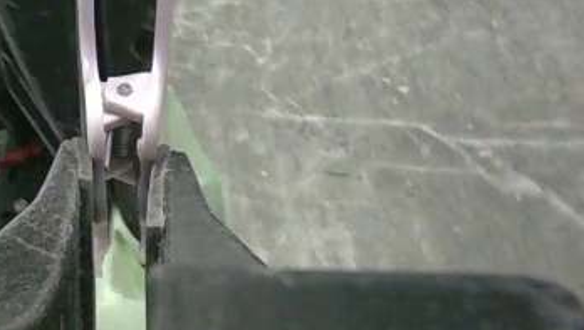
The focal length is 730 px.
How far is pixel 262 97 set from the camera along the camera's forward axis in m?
0.503

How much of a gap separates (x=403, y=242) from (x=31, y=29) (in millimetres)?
282

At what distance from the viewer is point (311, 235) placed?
44.0cm

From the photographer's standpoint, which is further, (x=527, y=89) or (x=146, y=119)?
(x=527, y=89)

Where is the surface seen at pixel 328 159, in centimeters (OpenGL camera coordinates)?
(2.0, 0.4, -46.3)

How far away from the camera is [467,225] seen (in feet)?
1.370

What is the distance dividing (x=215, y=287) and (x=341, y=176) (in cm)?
42.0

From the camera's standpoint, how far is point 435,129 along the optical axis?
453 mm

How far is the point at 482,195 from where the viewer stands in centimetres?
42.4

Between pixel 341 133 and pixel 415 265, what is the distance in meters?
0.099

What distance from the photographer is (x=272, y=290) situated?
0.036 meters

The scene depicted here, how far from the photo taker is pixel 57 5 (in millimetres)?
180

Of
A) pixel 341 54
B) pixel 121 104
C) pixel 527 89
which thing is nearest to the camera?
pixel 121 104

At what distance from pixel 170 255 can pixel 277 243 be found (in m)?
0.354

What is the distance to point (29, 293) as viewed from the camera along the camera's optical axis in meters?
0.076

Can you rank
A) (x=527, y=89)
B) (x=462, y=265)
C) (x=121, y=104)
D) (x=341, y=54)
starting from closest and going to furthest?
1. (x=121, y=104)
2. (x=462, y=265)
3. (x=527, y=89)
4. (x=341, y=54)

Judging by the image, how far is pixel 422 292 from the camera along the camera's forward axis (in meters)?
0.036

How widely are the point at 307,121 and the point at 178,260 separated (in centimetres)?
39.7

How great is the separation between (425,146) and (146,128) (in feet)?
1.103

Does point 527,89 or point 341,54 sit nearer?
point 527,89

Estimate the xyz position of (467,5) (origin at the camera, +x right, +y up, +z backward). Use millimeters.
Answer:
(113, 106, -494)

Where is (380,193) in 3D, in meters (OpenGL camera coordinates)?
(0.049, -0.015, -0.442)
